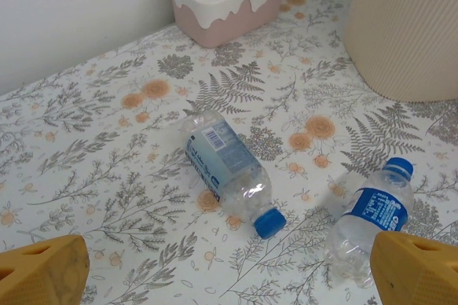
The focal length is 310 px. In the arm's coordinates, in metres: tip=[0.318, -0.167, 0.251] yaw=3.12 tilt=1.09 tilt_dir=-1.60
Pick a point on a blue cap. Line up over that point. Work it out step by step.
Blue cap: at (272, 220)
Going straight down, the gripper lands: below the image
Error right in the image ≈ 0.046 m
Error up in the image ≈ 0.091 m
Image right, in the arm's axes = (cos(yaw), sin(yaw)) = (cos(3.12), sin(3.12)) = (-1.000, 0.022)
Image up, in the arm's axes = (-sin(yaw), cos(yaw)) = (-0.022, -1.000)
Move = error right · image right + error up · image up = 0.046 · (-1.000, 0.022) + 0.091 · (-0.022, -1.000) = (-0.048, -0.090) m
Goal = tip + move = (0.318, -0.167) + (-0.048, -0.090) = (0.270, -0.257) m
Length of the move = √((-0.048)² + (-0.090)²) = 0.102 m
Already lined up (within 0.02 m)? 0.102 ≥ 0.02, so no
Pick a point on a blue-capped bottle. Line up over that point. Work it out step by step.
Blue-capped bottle: at (230, 170)
Going straight down, the gripper lands: below the image
Error right in the image ≈ 0.004 m
Error up in the image ≈ 0.140 m
Image right, in the arm's axes = (cos(yaw), sin(yaw)) = (cos(3.12), sin(3.12)) = (-1.000, 0.022)
Image up, in the arm's axes = (-sin(yaw), cos(yaw)) = (-0.022, -1.000)
Move = error right · image right + error up · image up = 0.004 · (-1.000, 0.022) + 0.140 · (-0.022, -1.000) = (-0.007, -0.140) m
Goal = tip + move = (0.318, -0.167) + (-0.007, -0.140) = (0.311, -0.307) m
Length of the move = √((-0.007)² + (-0.140)²) = 0.140 m
Already lined up (within 0.02 m)? 0.140 ≥ 0.02, so no
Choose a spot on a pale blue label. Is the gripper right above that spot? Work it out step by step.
Pale blue label: at (218, 155)
Going straight down, the gripper lands: below the image
Error right in the image ≈ -0.009 m
Error up in the image ≈ 0.159 m
Image right, in the arm's axes = (cos(yaw), sin(yaw)) = (cos(3.12), sin(3.12)) = (-1.000, 0.022)
Image up, in the arm's axes = (-sin(yaw), cos(yaw)) = (-0.022, -1.000)
Move = error right · image right + error up · image up = -0.009 · (-1.000, 0.022) + 0.159 · (-0.022, -1.000) = (0.006, -0.159) m
Goal = tip + move = (0.318, -0.167) + (0.006, -0.159) = (0.324, -0.326) m
Length of the move = √(0.006² + (-0.159)²) = 0.159 m
Lined up (within 0.02 m)? 0.159 ≥ 0.02, so no
